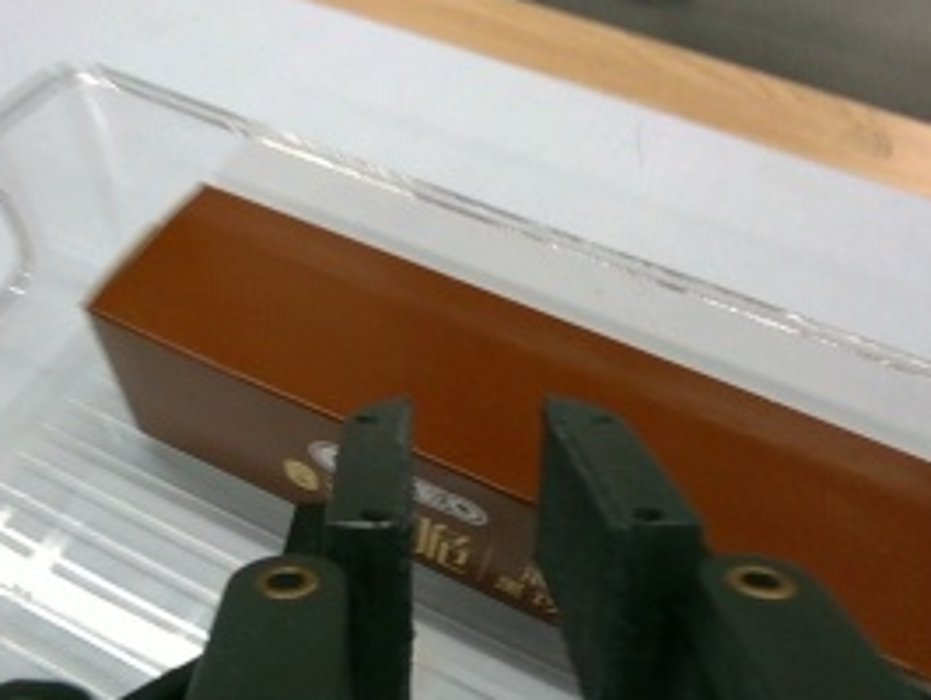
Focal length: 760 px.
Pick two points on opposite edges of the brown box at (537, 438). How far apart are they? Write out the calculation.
Real size ≈ 6.7 cm
Edge pixels: (480, 588), (579, 330)
Apparent size = √((579 − 480)² + (588 − 330)²) = 276 px
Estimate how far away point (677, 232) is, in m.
0.28
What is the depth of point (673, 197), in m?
0.29
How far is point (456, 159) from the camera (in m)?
0.29
